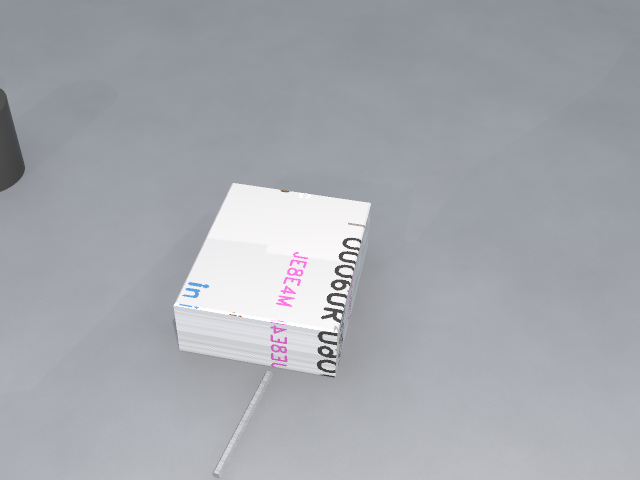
Which is nearer to the camera, would you say: the point at (x=459, y=149) or the box at (x=275, y=280)?
the box at (x=275, y=280)

Which is nearer to the camera, would you say: the point at (x=250, y=158) or the point at (x=332, y=369)?
the point at (x=332, y=369)

distance from camera to the point at (x=266, y=350)? Spell it out.
thirty-five centimetres

Does the point at (x=182, y=315) fall at a range of less than 70 centimetres from the camera?
yes

